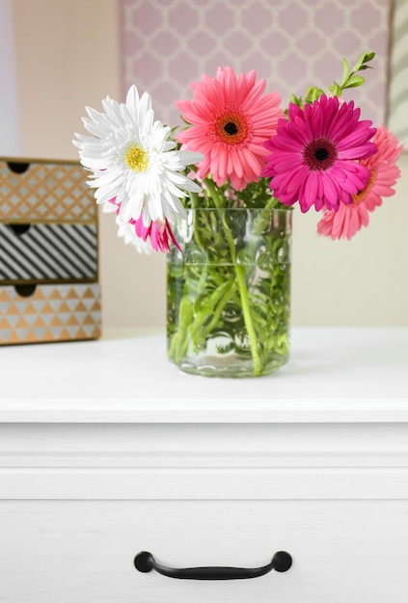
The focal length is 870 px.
[request] How far does the camera sit from the glass vase at <229, 293>? Use a full sentence.
[reply] From where the picture was taken, the glass vase at <229, 293> is about 81 cm away.
[request] Please report the distance between the lens and the white gerbera daisy at <135, 160>. Use a full sentence.
[reply] The white gerbera daisy at <135, 160> has a depth from the camera of 72 cm.
[request] From where this photo was taken, how far away is the green stem in water at <240, 282>? Use a full sentence.
[reply] The green stem in water at <240, 282> sits 80 cm from the camera.
[request] Estimate the distance between the camera and the black metal drawer handle. Use a full sentence.
[reply] The distance from the camera to the black metal drawer handle is 74 cm.
